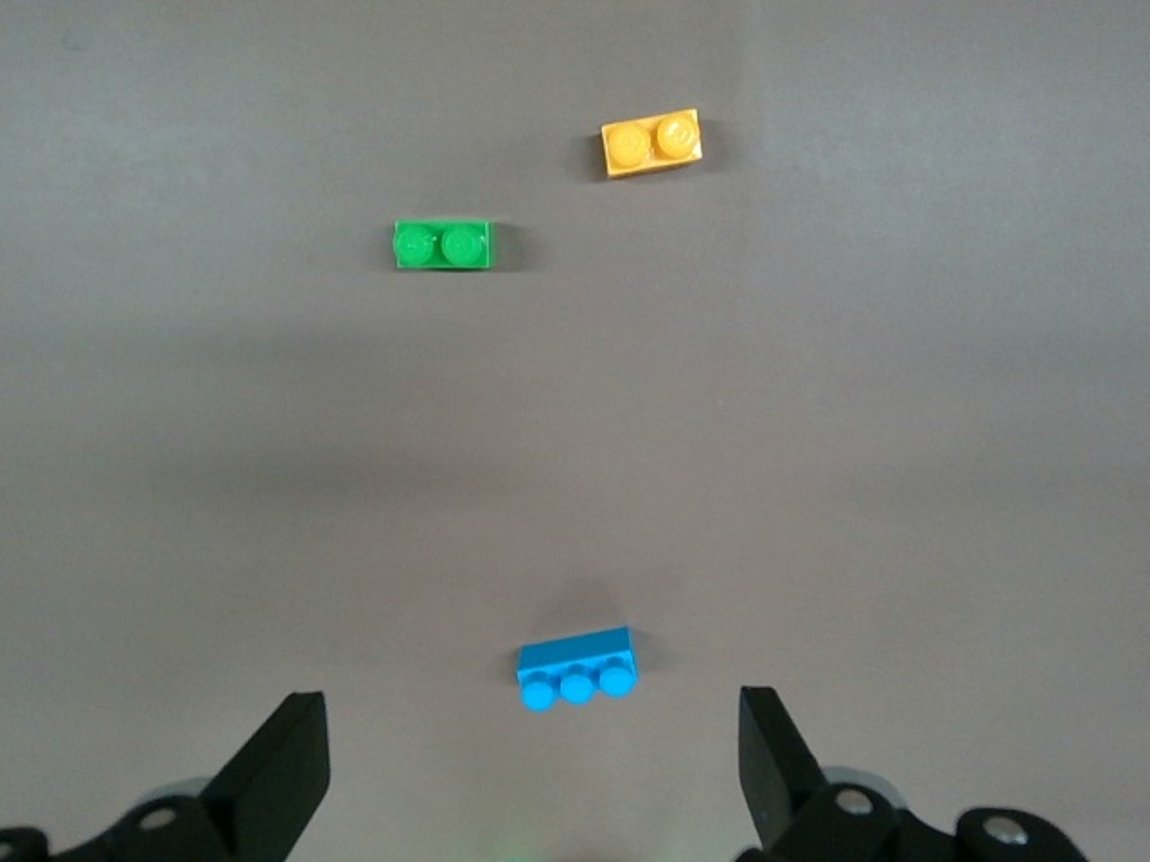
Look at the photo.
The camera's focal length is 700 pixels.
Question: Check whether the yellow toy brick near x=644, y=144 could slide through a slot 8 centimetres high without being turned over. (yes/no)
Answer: Yes.

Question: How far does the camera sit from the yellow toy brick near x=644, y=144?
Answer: Roughly 45.0 centimetres.

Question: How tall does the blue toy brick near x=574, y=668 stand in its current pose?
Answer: Its top is 4.9 centimetres up.

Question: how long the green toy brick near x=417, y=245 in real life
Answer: About 6.5 centimetres, I think.

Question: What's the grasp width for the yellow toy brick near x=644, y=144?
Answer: Around 3.3 centimetres, I'd say.

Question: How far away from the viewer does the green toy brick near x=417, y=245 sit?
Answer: 46.0 centimetres.

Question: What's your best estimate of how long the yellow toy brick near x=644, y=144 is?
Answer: Approximately 6.2 centimetres.

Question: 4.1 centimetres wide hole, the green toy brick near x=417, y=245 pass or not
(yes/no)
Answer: Yes.

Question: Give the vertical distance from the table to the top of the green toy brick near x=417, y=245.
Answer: Its top is 5.0 centimetres up.

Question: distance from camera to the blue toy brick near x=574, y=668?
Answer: It's roughly 57.0 centimetres from the lens.

